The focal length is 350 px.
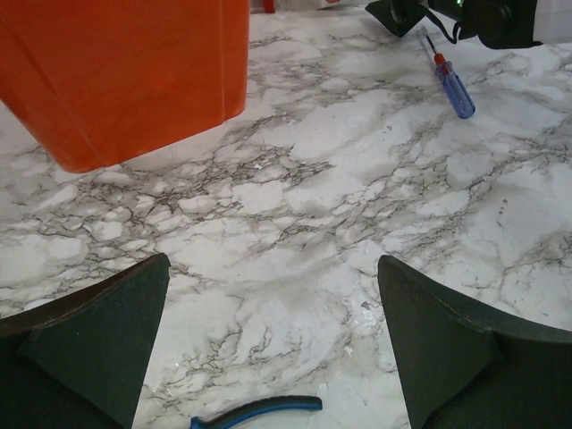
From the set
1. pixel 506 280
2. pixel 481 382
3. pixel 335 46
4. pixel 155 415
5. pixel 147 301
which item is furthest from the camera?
pixel 335 46

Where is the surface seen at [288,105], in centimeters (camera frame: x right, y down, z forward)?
(-0.1, -15.1, 46.7)

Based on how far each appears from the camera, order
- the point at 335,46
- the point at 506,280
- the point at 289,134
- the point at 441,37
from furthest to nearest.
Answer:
the point at 441,37
the point at 335,46
the point at 289,134
the point at 506,280

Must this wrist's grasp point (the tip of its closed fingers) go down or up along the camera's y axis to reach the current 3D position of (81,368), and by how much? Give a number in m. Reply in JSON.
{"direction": "down", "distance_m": 0.019}

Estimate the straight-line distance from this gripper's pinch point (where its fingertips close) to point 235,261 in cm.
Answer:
20.8

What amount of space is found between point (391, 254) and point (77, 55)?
0.34 m

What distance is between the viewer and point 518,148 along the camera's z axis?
46.2 centimetres

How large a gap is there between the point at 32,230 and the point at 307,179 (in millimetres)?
293

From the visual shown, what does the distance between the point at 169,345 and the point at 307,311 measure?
0.13 metres

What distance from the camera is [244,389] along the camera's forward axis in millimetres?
294

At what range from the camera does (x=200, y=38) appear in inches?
12.99

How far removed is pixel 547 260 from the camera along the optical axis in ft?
1.25

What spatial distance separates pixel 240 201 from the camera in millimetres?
386

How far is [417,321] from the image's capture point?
104 millimetres

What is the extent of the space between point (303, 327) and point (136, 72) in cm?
28.2

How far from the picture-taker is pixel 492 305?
349 millimetres

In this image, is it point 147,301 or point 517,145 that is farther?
point 517,145

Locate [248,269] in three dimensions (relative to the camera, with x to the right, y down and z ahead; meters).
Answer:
(-0.040, 0.050, 0.348)

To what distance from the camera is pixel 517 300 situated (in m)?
0.35

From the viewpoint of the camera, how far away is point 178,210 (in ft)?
1.23

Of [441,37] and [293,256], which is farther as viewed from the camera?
[441,37]

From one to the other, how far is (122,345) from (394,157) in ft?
1.29

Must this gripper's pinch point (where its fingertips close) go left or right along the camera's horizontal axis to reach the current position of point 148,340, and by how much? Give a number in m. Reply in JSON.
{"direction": "left", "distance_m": 0.045}

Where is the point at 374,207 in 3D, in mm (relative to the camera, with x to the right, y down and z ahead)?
(97, -13, 396)

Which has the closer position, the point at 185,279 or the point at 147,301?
the point at 147,301

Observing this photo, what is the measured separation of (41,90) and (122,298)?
0.28 metres

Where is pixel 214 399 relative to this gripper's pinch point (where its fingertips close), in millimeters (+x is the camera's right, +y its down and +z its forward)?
(-55, 131, 139)
